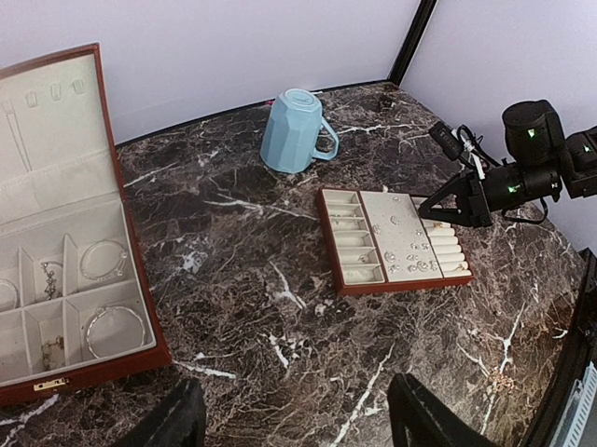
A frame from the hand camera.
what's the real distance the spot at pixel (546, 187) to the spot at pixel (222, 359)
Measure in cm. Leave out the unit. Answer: 43.1
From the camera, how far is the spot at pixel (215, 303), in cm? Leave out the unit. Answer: 33.8
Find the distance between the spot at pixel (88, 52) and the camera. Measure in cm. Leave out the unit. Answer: 22.4
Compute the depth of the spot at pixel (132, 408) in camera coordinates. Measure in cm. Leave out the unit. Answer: 24.9
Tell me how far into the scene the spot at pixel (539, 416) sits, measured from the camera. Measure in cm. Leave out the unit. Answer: 30.2
